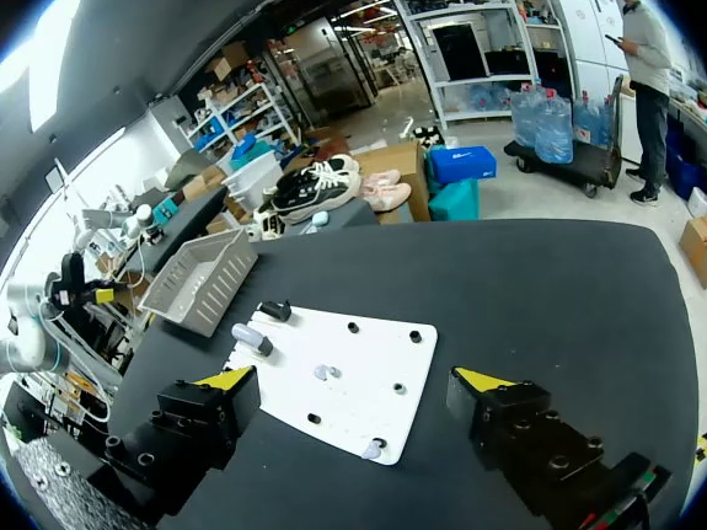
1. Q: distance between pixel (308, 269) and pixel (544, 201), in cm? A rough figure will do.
162 centimeters.
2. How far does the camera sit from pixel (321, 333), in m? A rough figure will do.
0.33 meters.
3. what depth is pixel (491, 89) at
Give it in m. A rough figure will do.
2.05 meters.
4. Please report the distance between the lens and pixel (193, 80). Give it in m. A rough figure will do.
3.12 meters.
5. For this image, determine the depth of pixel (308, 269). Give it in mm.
454 millimeters.
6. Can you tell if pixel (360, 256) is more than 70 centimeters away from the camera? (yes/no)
No.
